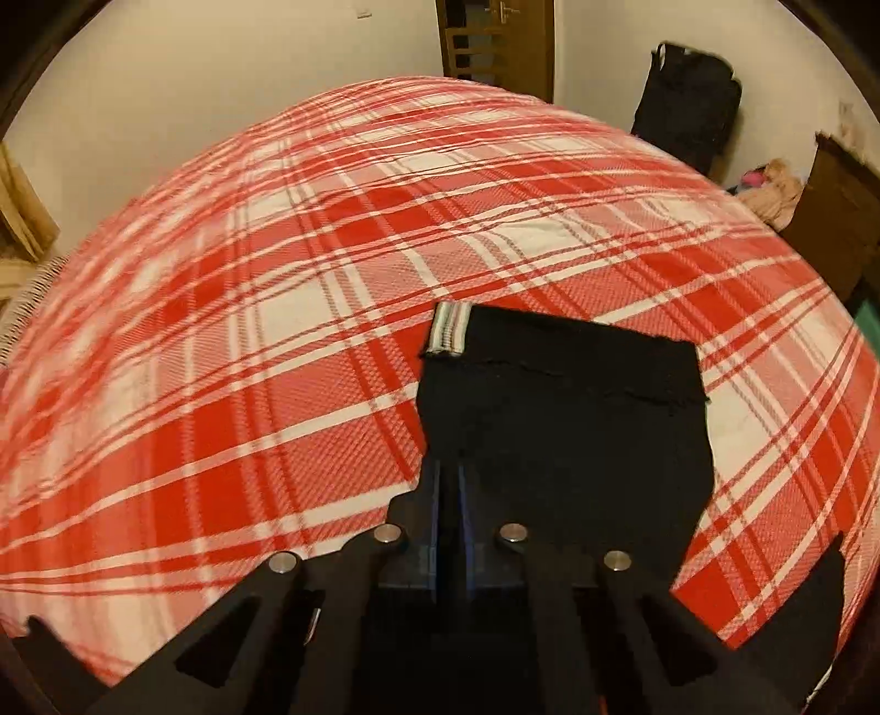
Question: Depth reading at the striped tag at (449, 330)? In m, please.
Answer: The striped tag at (449, 330) has a depth from the camera of 0.157 metres.

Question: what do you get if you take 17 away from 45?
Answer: 45 minus 17 is 28.

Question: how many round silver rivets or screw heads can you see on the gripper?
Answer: there are four round silver ones on the gripper.

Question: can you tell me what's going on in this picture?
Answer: a black gripper is reaching over a dark piece of clothing lying on a red and white plaid bed cover, with a door and a black bag in the background of the room.

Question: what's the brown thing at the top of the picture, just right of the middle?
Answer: a wooden door

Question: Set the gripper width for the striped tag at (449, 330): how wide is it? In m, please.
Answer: The striped tag at (449, 330) is approximately 0.017 metres in width.

